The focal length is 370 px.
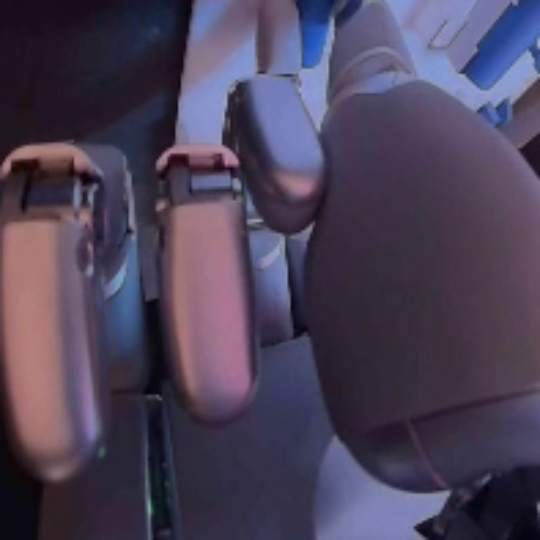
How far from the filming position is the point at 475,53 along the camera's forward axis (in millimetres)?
163

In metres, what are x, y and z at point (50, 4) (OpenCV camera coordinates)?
(-0.071, -0.057, 0.091)

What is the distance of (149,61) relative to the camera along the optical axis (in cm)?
12.7

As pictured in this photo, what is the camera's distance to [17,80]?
0.363 feet

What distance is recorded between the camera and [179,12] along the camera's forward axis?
11.2 cm

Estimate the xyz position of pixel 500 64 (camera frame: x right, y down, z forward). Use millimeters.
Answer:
(126, -84, 160)

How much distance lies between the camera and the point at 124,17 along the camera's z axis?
10.7cm

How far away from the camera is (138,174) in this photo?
19.5 centimetres

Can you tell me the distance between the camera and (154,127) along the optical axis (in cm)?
16.4

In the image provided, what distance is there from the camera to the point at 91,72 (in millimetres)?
122

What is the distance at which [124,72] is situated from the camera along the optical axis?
0.128 meters

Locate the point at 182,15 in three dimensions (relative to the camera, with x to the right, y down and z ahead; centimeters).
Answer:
(-3.3, -6.8, 11.4)
